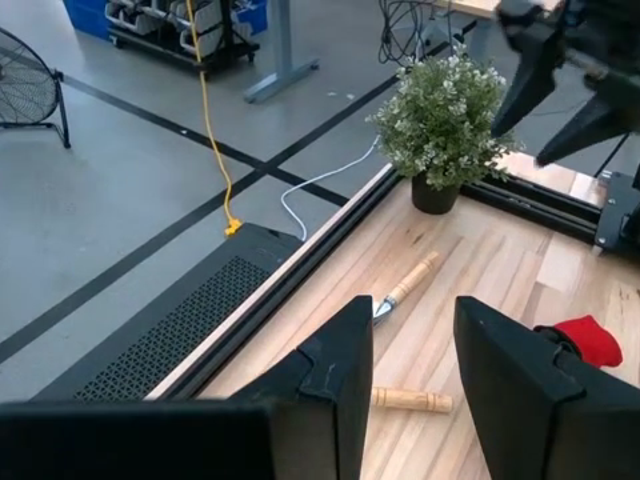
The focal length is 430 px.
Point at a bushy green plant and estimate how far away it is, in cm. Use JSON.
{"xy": [434, 119], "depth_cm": 51.9}
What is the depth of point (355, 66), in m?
3.135
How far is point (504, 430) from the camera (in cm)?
7.5
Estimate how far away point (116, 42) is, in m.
3.013
